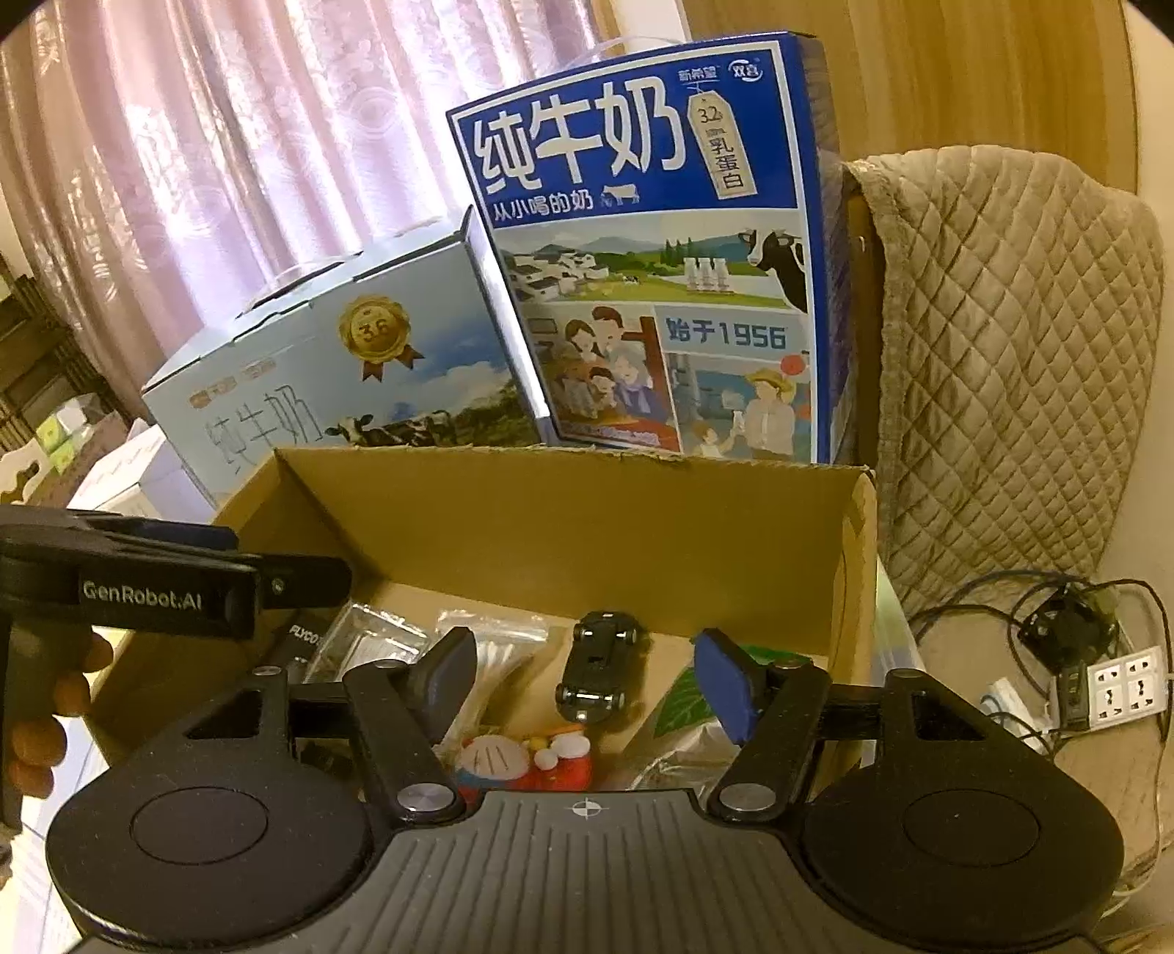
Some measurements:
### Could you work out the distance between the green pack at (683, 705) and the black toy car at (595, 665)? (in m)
Straight line: 0.056 m.

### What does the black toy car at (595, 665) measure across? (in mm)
I'd say 35 mm.

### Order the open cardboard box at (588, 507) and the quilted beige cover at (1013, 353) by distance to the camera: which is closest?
The open cardboard box is closest.

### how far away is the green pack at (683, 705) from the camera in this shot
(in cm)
23.4 cm.

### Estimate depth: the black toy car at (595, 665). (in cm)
The depth is 27.3 cm.

